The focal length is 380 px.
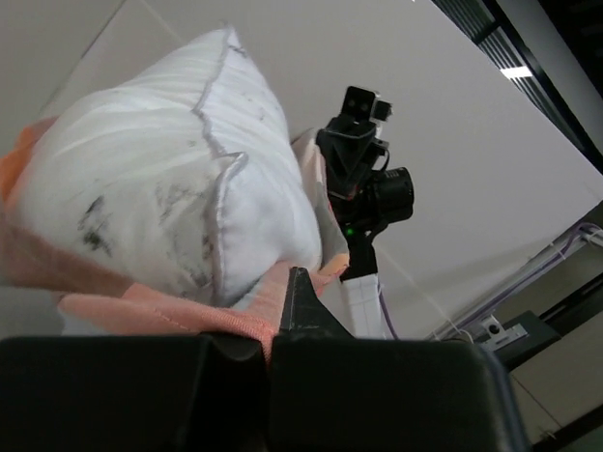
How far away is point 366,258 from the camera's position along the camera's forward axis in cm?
53.2

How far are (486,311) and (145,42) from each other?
994 millimetres

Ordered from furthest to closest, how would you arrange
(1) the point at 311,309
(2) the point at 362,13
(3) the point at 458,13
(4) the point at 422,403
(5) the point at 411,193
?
(3) the point at 458,13
(2) the point at 362,13
(5) the point at 411,193
(1) the point at 311,309
(4) the point at 422,403

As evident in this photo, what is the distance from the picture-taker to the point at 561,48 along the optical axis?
232.7cm

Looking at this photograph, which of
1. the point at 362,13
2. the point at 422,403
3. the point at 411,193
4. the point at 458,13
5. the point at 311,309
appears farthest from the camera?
the point at 458,13

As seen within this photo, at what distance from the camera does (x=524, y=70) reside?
2.366 metres

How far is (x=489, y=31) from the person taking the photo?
2.307 meters

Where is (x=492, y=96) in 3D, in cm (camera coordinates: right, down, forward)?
(39.6, -27.0, 78.5)

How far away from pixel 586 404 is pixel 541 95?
2437 millimetres

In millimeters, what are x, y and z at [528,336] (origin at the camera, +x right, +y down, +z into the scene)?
(520, 254, 859)

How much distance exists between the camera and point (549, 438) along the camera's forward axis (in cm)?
298.3

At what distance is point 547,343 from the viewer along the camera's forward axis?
2.614ft

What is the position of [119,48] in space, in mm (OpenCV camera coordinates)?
(-379, -368, 787)

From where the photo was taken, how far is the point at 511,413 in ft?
0.098

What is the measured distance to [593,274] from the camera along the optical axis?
9.236 feet

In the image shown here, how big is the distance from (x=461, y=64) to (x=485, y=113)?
11.5 cm

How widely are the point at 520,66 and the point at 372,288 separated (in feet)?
8.058

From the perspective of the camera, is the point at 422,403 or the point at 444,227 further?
the point at 444,227

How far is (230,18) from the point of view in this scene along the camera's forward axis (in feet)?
2.502

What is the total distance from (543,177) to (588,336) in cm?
278.8

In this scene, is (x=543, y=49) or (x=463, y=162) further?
(x=543, y=49)

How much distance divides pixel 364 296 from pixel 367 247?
0.084m

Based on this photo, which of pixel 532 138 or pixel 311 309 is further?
pixel 532 138
